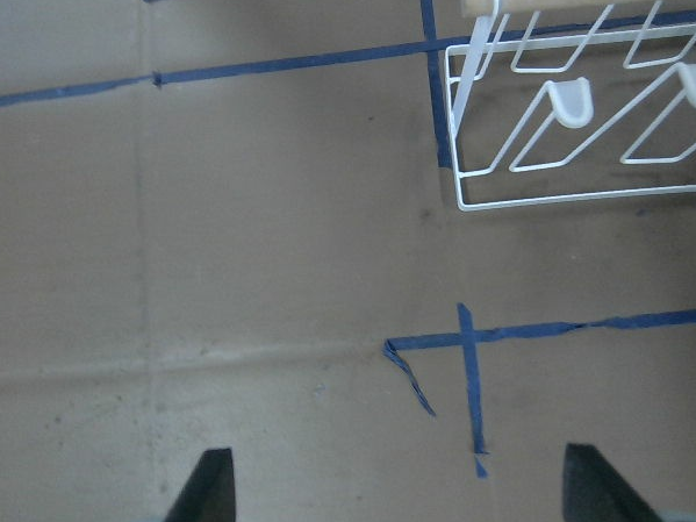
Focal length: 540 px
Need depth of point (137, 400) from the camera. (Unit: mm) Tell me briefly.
428 millimetres, roughly.

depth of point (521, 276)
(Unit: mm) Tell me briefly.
Roughly 415 millimetres from the viewpoint.

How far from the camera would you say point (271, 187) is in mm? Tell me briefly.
Depth: 443 millimetres.

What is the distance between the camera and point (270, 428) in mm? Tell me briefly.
It's 416 millimetres away.

